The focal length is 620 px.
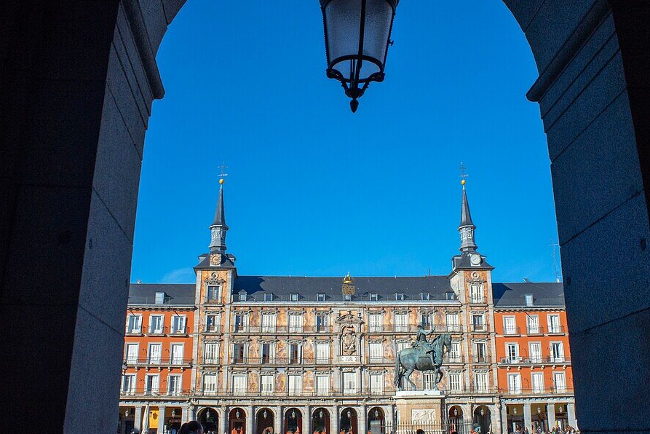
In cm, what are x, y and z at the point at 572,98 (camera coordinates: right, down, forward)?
(166, -79, 414)

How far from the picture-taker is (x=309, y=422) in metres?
57.7

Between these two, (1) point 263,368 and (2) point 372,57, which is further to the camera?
(1) point 263,368

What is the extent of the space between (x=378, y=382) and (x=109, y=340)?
57628mm

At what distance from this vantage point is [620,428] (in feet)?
10.9

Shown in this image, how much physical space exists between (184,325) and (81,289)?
196ft

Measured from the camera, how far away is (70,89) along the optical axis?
11.1ft

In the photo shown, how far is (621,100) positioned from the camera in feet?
11.4

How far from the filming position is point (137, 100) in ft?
13.8

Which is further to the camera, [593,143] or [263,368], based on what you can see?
[263,368]

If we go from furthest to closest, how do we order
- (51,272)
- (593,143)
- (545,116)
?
(545,116), (593,143), (51,272)

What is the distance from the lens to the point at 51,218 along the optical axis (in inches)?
123

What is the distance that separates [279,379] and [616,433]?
57826 millimetres

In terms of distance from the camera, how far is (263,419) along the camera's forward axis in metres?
59.6

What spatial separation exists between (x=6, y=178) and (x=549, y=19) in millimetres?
3646

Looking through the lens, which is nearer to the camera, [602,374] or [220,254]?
[602,374]

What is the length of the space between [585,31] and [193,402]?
58.2 meters

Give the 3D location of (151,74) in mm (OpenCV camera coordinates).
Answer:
(-1206, -986, 4387)

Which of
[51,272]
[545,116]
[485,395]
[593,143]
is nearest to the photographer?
[51,272]

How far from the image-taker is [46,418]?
9.40 ft

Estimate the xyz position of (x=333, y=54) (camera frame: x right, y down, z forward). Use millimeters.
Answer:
(48, -944, 3643)

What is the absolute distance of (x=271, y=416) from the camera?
59894mm

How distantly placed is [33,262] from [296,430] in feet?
189
